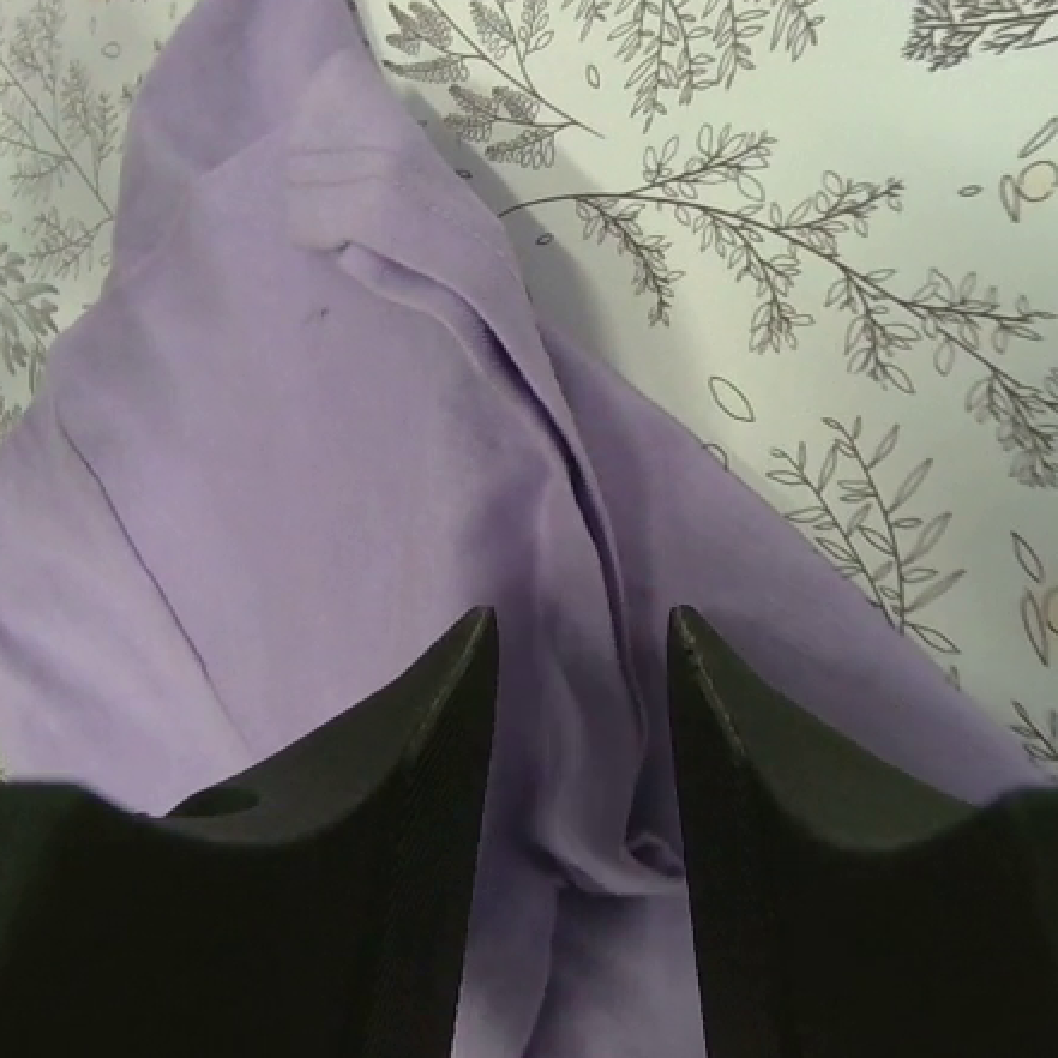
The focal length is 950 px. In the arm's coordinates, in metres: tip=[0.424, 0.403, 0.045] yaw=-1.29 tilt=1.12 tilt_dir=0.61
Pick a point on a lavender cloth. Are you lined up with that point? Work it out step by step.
Lavender cloth: pixel (313, 437)
Where the gripper would land, going straight down: (632, 629)
Error right in the image ≈ -0.078 m
Error up in the image ≈ 0.042 m
Image right, in the arm's axes = (cos(yaw), sin(yaw)) = (cos(-1.29), sin(-1.29)) = (0.277, -0.961)
Image up, in the arm's axes = (-sin(yaw), cos(yaw)) = (0.961, 0.277)
Move = error right * image right + error up * image up = -0.078 * (0.277, -0.961) + 0.042 * (0.961, 0.277) = (0.019, 0.087) m
New position = tip + move = (0.424, 0.403) + (0.019, 0.087) = (0.443, 0.490) m
Length of the move = sqrt(0.019^2 + 0.087^2) = 0.089 m
Lined up (within 0.02 m)? 0.089 >= 0.02, so no
